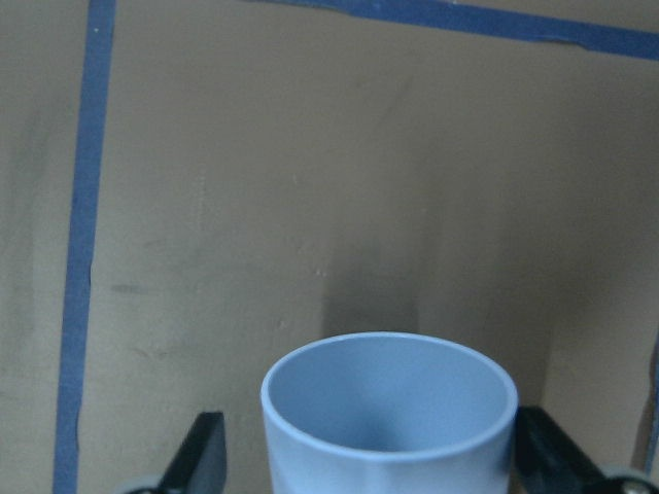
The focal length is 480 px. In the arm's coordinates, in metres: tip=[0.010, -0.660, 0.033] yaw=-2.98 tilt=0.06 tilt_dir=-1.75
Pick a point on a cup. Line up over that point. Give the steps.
Cup: at (389, 412)
Where the gripper would land: (367, 420)
Error right in the image ≈ 0.010 m
Error up in the image ≈ -0.006 m
Image right, in the arm's axes = (cos(yaw), sin(yaw)) = (cos(-2.98), sin(-2.98)) = (-0.987, -0.161)
Image up, in the arm's axes = (-sin(yaw), cos(yaw)) = (0.161, -0.987)
Move = error right · image right + error up · image up = 0.010 · (-0.987, -0.161) + (-0.006) · (0.161, -0.987) = (-0.011, 0.004) m
New position = tip + move = (0.010, -0.660) + (-0.011, 0.004) = (-0.001, -0.656) m
Length of the move = √((-0.011)² + 0.004²) = 0.012 m
Lined up before the move (within 0.02 m)? 0.012 < 0.02, so yes
